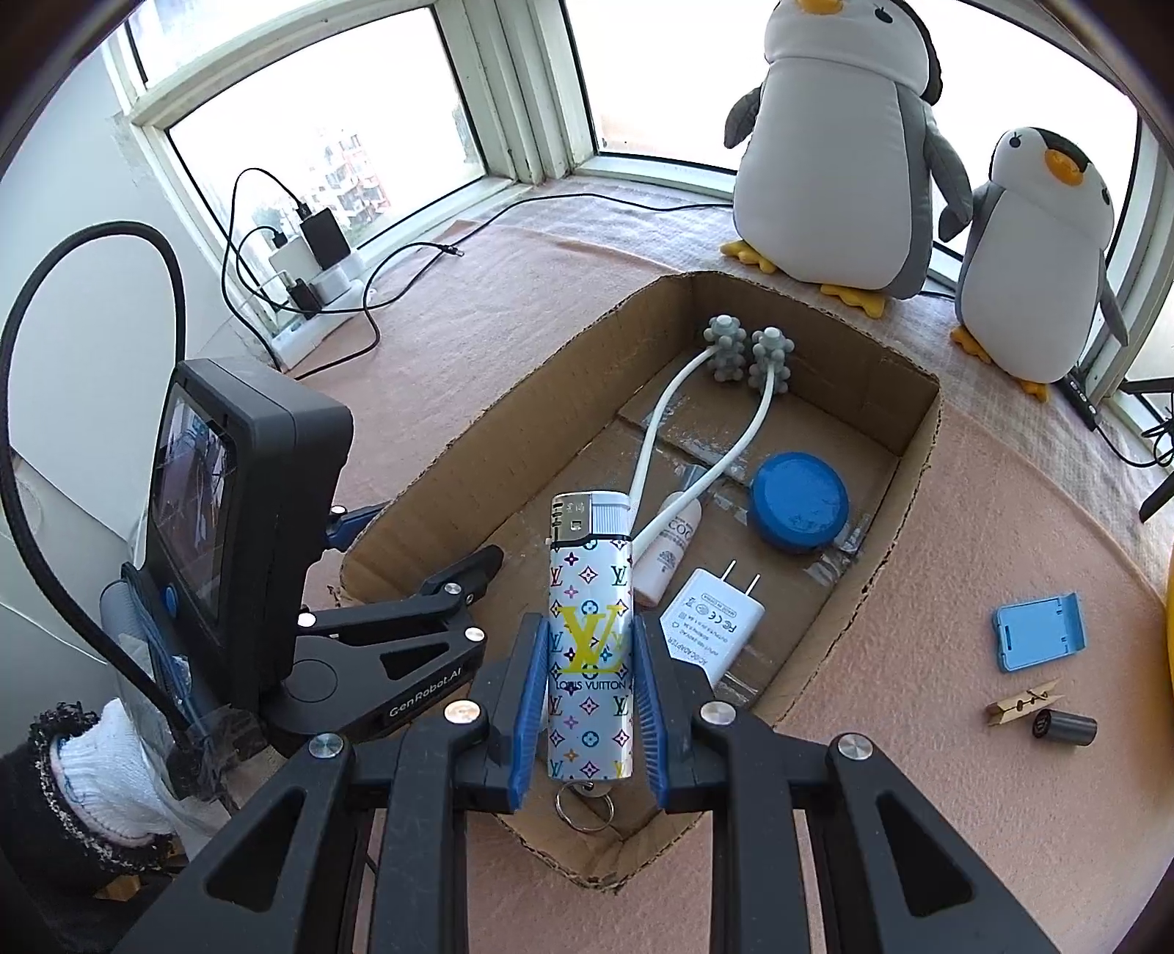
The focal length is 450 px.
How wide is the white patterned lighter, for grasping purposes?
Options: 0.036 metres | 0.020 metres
0.020 metres

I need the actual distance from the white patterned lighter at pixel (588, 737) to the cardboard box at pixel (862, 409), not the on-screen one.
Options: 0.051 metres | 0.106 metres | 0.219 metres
0.219 metres

